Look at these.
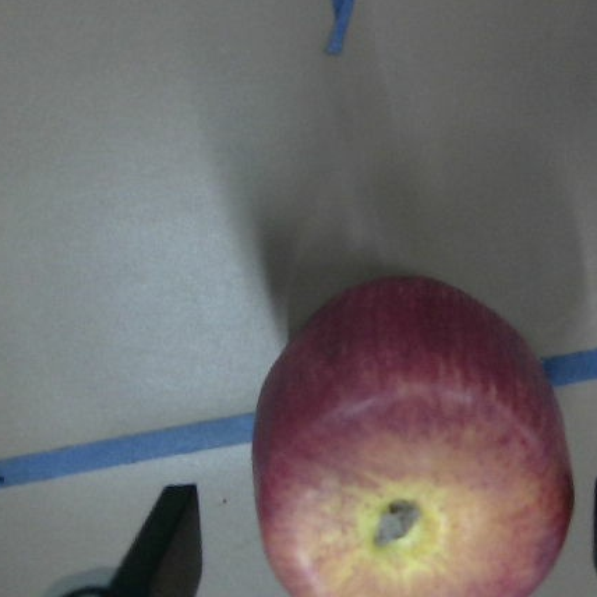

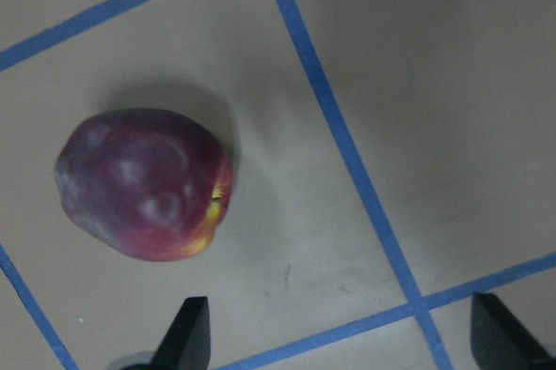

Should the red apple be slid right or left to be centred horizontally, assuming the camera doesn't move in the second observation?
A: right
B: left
A

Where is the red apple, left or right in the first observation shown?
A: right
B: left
A

